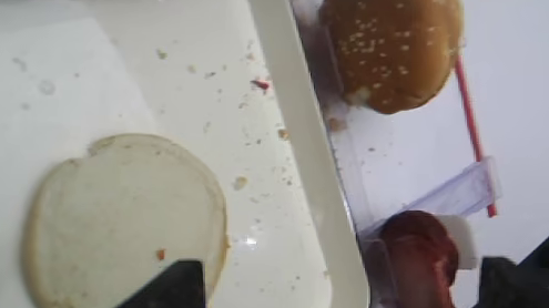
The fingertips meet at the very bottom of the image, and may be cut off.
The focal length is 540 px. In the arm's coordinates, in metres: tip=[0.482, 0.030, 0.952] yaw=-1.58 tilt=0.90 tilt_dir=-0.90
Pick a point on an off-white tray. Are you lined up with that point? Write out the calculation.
Off-white tray: at (305, 263)
Where the gripper would land if lowered straight down: (71, 275)
Offset right in the picture ≈ 0.131 m
Offset up in the picture ≈ 0.001 m
Picture right, in the arm's axes = (cos(yaw), sin(yaw)) = (cos(-1.58), sin(-1.58)) = (-0.009, -1.000)
Picture up, in the arm's axes = (-sin(yaw), cos(yaw)) = (1.000, -0.009)
Move = offset right * picture right + offset up * picture up = 0.131 * (-0.009, -1.000) + 0.001 * (1.000, -0.009) = (0.000, -0.131) m
New position = tip + move = (0.482, 0.030) + (0.000, -0.131) = (0.482, -0.101) m
Length of the move = sqrt(0.000^2 + (-0.131)^2) = 0.131 m
Lined up (within 0.02 m)? 0.131 >= 0.02, so no
